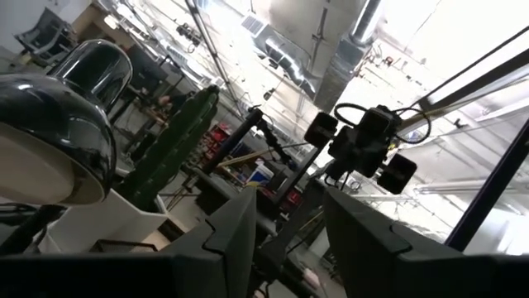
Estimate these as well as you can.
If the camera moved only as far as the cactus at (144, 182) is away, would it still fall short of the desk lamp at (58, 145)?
no
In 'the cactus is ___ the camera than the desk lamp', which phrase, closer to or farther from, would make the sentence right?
farther from
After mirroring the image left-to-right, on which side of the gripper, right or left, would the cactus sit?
right
